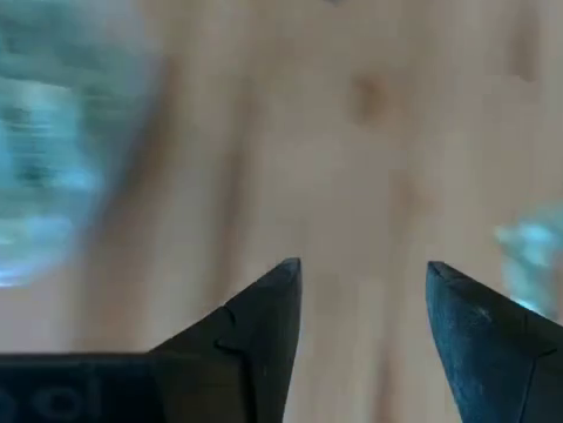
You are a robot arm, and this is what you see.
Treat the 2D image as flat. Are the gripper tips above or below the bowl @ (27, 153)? Below
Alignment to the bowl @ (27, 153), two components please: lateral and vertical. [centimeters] left: 14.9 / up: 2.4
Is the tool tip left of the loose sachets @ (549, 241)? Yes
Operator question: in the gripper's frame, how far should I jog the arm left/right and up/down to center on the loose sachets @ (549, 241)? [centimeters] right: 12.7 / down: 4.3
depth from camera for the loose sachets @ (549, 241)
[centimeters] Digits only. 24.2
